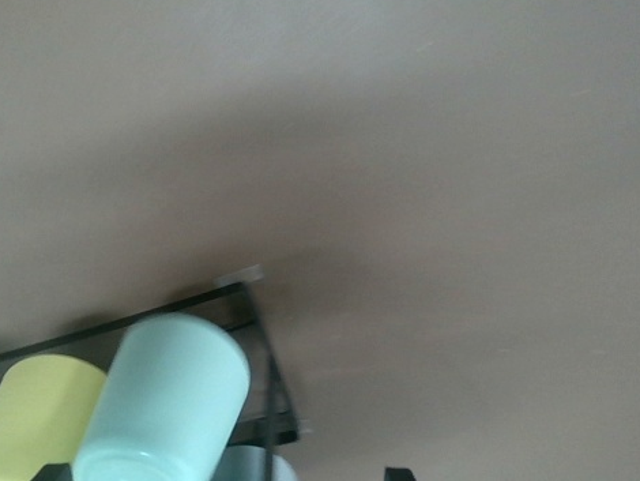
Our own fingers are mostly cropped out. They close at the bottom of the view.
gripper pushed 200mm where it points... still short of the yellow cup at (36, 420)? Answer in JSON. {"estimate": false}
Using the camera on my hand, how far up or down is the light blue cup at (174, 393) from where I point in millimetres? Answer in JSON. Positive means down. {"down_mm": -3}
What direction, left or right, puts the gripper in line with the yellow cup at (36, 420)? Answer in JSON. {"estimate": "left"}
